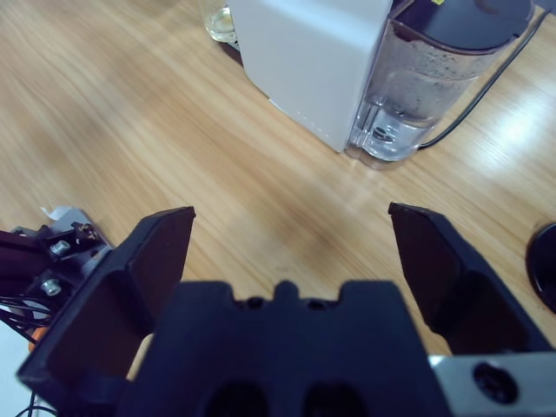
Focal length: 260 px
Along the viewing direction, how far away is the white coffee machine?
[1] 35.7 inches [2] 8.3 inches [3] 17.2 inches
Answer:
[2] 8.3 inches
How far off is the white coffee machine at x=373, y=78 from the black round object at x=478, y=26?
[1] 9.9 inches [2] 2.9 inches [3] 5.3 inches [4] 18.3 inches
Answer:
[2] 2.9 inches
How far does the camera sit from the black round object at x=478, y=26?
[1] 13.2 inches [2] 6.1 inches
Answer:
[2] 6.1 inches
